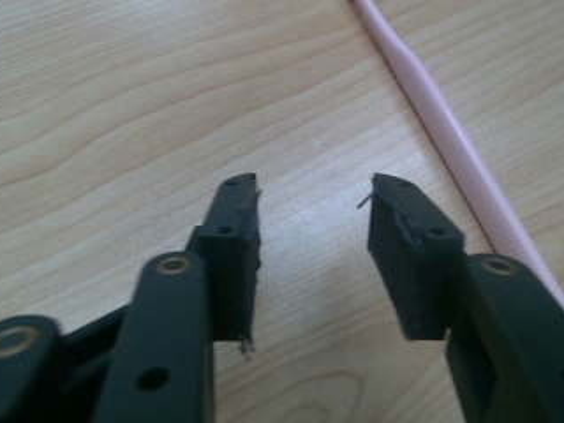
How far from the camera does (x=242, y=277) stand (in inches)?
3.11

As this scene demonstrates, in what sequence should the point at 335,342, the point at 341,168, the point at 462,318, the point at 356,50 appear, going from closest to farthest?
the point at 462,318
the point at 335,342
the point at 341,168
the point at 356,50

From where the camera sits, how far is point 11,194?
0.432ft

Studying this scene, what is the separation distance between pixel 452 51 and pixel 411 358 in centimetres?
13.2

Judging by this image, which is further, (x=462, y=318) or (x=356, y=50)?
(x=356, y=50)

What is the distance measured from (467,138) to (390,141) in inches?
1.20

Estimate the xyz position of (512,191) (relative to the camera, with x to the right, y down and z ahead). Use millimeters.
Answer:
(88, -8, 143)

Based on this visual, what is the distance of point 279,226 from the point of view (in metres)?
0.133

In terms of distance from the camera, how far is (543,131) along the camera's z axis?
0.507ft

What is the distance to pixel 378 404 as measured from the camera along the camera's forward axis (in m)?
0.113

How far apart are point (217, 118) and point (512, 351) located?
123 mm

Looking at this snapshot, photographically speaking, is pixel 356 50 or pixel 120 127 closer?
pixel 120 127

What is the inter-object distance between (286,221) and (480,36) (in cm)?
12.9

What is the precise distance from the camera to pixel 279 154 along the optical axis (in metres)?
0.143

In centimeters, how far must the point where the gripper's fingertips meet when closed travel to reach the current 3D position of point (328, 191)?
2.9

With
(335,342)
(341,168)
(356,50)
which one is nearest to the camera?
(335,342)

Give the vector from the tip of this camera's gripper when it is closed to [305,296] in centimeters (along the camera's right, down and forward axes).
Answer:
(-0.5, 2.6, 1.3)

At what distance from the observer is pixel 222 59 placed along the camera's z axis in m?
0.159

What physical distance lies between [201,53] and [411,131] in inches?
3.60

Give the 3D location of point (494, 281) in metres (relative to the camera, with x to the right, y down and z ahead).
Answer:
(0.038, 0.013, 0.068)

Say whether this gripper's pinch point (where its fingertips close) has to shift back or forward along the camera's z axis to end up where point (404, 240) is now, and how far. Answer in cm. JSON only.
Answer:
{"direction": "back", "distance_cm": 3.0}

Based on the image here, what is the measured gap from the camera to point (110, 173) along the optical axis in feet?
0.448

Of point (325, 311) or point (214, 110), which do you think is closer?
point (325, 311)

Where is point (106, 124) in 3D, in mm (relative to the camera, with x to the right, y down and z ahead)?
(-65, -33, 144)

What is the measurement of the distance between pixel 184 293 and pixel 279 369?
6.1cm

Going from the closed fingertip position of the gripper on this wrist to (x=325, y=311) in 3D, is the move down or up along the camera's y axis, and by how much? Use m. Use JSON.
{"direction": "down", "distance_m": 0.030}

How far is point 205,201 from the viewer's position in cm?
13.5
